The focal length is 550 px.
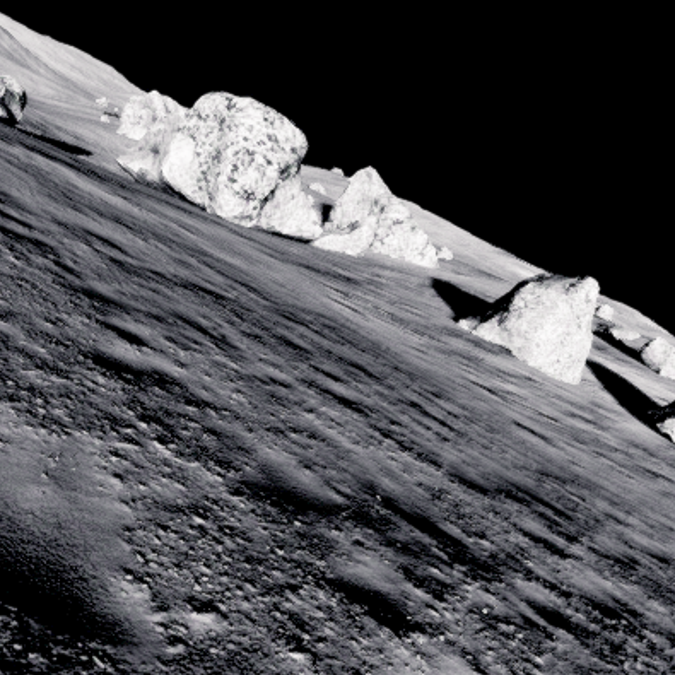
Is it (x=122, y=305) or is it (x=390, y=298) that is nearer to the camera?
(x=122, y=305)

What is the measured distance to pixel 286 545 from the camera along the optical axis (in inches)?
161

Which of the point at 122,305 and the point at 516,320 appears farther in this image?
the point at 516,320

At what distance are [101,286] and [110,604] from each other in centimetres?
581

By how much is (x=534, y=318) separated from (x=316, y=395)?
19.8 meters

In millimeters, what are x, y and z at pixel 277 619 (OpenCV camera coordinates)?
(-365, 1641, 3326)

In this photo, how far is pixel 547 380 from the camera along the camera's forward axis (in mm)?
24213

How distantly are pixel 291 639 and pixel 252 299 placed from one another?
993cm

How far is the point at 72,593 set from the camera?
266 centimetres

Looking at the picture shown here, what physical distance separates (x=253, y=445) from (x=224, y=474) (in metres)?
0.87

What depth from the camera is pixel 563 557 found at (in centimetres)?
724

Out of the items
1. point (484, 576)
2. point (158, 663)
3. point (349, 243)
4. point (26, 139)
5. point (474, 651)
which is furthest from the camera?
point (349, 243)

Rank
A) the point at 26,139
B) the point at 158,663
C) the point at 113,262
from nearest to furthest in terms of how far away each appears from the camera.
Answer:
the point at 158,663, the point at 113,262, the point at 26,139

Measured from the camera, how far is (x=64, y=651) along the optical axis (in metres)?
2.37

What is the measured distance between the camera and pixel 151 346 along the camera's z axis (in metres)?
6.47

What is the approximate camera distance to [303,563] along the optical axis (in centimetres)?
402

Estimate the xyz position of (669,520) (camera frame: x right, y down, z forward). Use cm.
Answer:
(703, 385, 1276)

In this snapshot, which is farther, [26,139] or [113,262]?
[26,139]

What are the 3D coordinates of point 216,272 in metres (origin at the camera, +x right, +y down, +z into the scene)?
(-3.11, -1.68, 13.57)

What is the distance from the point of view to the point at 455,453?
9204mm

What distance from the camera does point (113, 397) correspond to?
478 cm

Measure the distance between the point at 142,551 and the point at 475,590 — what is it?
3166mm

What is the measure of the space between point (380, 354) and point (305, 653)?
11.3 meters
